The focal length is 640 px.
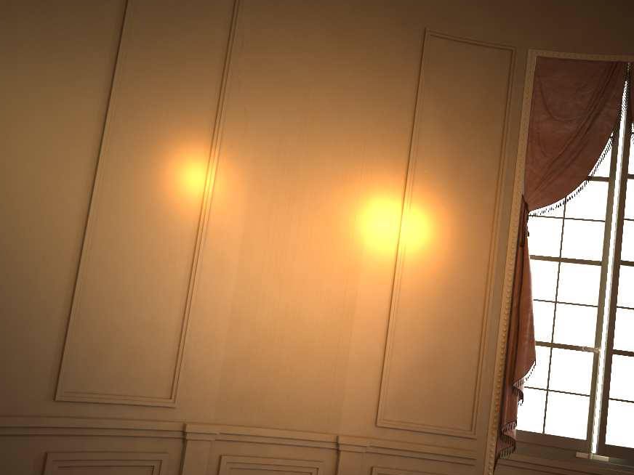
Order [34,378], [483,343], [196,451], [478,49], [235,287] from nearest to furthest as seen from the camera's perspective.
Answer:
1. [34,378]
2. [196,451]
3. [235,287]
4. [483,343]
5. [478,49]

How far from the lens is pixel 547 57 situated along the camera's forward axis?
186 inches

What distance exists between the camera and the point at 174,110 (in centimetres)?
385

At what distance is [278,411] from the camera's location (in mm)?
4028

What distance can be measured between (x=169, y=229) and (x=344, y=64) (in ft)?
5.56

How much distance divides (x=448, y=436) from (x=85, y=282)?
252 cm

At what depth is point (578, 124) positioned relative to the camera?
15.0 feet

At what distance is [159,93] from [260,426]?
82.5 inches

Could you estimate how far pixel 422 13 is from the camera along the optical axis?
4.72m

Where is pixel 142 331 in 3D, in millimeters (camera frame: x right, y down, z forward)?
(-991, 534, 3642)

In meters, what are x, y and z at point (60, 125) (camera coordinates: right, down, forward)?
(-1.32, -0.57, 3.38)

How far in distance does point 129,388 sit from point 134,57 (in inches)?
73.1

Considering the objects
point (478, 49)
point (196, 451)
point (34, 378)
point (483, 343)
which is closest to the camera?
point (34, 378)

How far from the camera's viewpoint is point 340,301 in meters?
4.26

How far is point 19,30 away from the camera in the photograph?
3.22 meters

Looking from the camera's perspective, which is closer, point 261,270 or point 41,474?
point 41,474

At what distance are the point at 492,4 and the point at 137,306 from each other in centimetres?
331

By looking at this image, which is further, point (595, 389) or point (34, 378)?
point (595, 389)

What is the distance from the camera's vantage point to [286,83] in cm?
430

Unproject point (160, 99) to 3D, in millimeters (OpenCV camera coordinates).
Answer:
(-905, -793, 3800)

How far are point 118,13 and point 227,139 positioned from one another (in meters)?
0.91

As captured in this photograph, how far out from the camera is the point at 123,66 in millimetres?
3658

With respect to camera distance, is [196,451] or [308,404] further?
[308,404]
